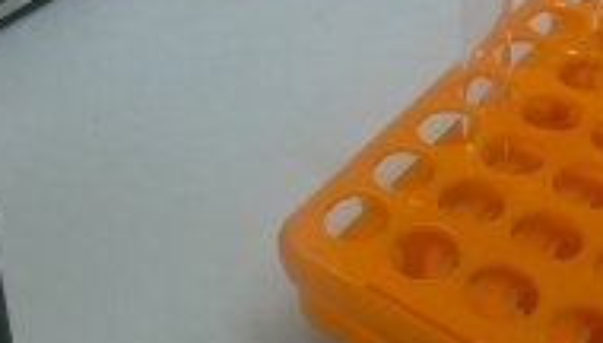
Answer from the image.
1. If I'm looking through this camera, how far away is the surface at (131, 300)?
Depth: 24.3 centimetres.
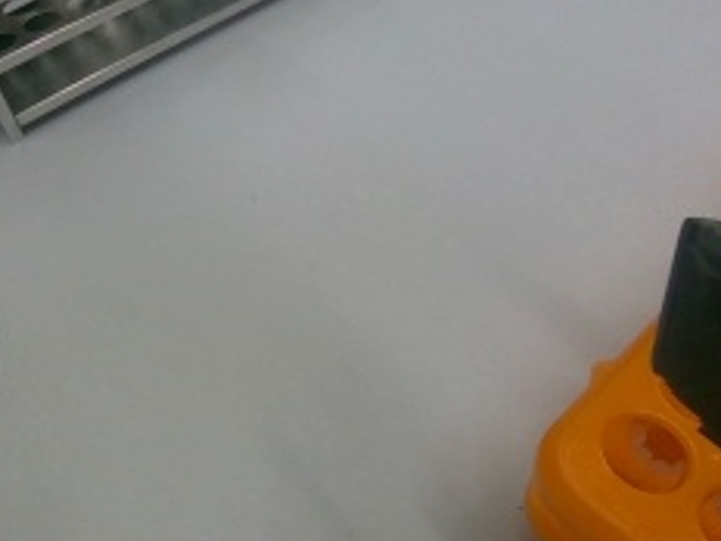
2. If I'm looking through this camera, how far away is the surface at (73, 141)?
Depth: 31.3 centimetres.
